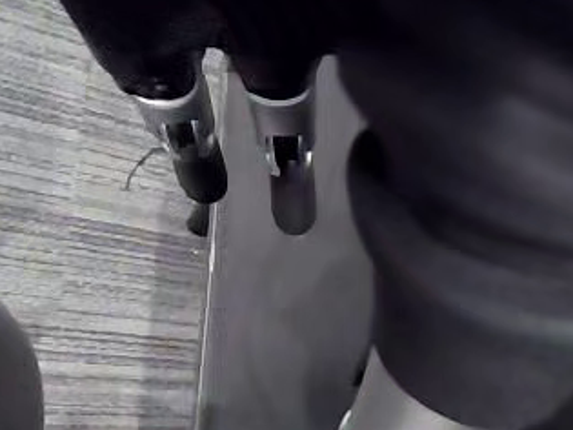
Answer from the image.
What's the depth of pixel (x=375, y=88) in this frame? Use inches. 2.5
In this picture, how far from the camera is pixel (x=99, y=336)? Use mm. 579
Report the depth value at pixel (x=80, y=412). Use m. 0.555
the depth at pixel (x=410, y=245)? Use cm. 6.9
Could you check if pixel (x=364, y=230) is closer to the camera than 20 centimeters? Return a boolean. True
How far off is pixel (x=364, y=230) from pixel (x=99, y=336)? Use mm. 556
